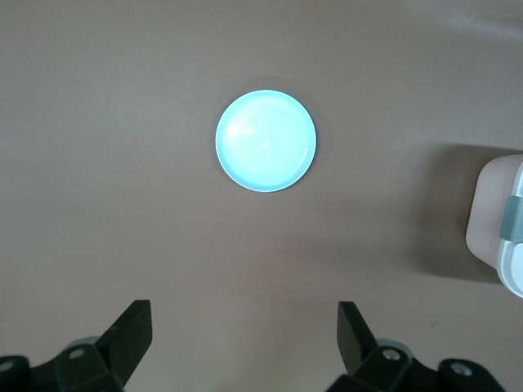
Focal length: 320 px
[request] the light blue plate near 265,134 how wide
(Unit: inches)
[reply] 7.3 inches
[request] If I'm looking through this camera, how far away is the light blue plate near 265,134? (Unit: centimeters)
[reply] 59.6 centimeters
